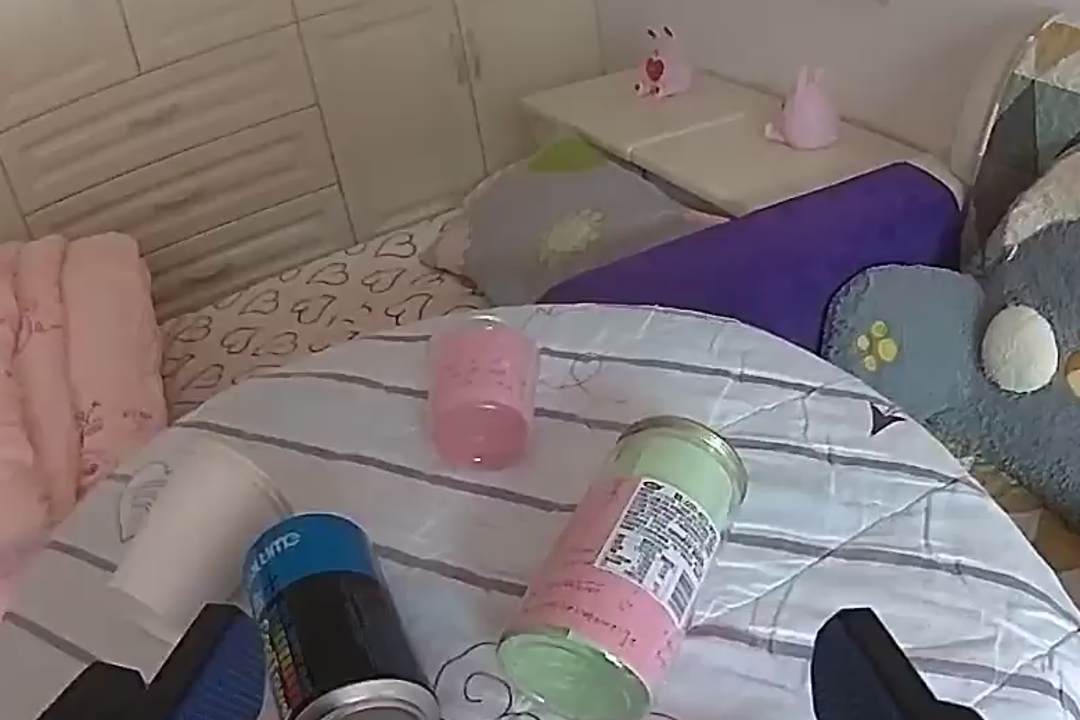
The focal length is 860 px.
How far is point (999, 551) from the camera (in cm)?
37.5
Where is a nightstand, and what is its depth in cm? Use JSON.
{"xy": [706, 146], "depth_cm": 149.2}
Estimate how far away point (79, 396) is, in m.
1.092
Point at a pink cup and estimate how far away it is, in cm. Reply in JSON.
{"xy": [483, 364], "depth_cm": 48.3}
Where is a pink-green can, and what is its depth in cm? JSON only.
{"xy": [600, 626], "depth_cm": 31.1}
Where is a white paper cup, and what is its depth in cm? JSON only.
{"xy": [215, 508], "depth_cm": 41.2}
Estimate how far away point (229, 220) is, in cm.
203.9
